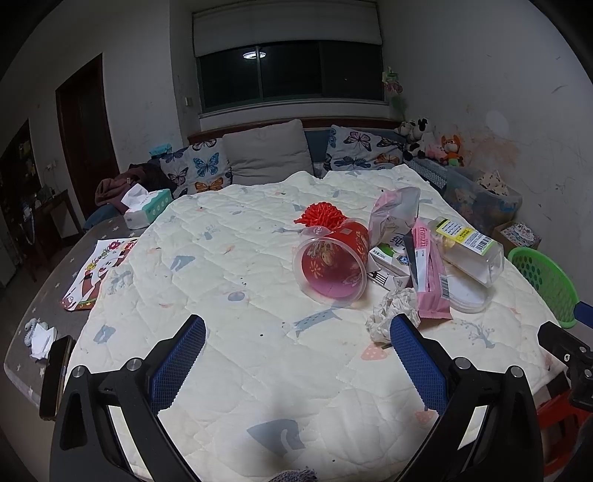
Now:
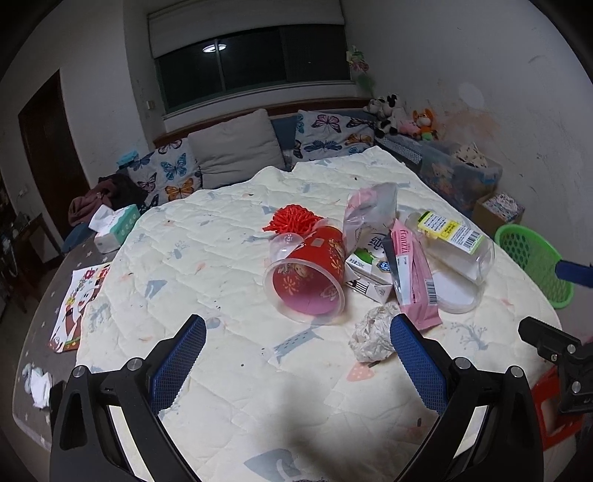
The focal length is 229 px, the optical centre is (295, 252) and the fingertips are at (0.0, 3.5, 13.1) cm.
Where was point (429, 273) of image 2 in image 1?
[444, 270]
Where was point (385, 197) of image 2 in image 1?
[409, 198]
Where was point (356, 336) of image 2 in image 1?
[373, 316]
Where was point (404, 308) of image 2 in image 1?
[419, 295]
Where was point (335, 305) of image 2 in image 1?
[356, 289]
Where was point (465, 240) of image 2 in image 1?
[477, 243]
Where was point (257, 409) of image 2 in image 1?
[269, 377]
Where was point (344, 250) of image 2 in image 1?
[368, 242]
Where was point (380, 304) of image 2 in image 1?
[398, 289]
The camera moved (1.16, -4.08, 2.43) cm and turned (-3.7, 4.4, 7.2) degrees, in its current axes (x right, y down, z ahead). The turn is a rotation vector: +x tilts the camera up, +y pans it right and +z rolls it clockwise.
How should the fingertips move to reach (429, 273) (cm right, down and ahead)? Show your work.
Match in image 1: (444, 270)
Lens distortion: too large to triangulate
Depth ≈ 23.5 cm
Right of the camera ≈ 15.7 cm
Down from the camera ≈ 2.5 cm
From the fingertips = (right, down, depth) - fingertips = (15.7, 2.5, 23.5) - (0.0, 3.5, 13.1) = (15.7, -1.0, 10.4) cm
Is that point where the fingertips would close? no
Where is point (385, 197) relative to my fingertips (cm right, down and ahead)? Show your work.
Match in image 1: (409, 198)
Lens distortion: too large to triangulate
Depth ≈ 25.2 cm
Right of the camera ≈ 10.7 cm
Down from the camera ≈ -6.5 cm
From the fingertips = (right, down, depth) - fingertips = (10.7, -6.5, 25.2) - (0.0, 3.5, 13.1) = (10.7, -10.0, 12.1) cm
Is that point where the fingertips would close? no
